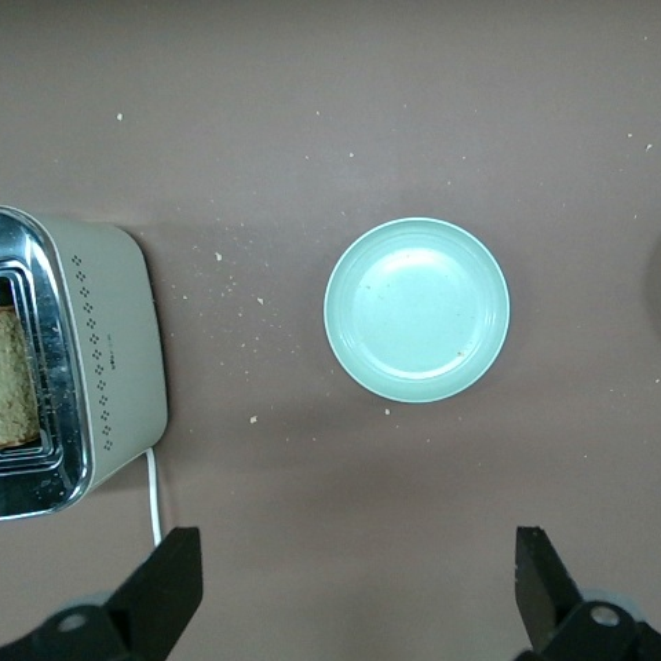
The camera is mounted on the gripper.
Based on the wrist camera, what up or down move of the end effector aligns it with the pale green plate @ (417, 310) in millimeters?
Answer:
53 up
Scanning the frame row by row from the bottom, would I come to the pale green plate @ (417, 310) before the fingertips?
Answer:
no
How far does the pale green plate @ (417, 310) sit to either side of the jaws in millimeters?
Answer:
36 to the right
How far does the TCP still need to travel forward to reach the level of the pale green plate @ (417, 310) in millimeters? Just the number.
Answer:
431
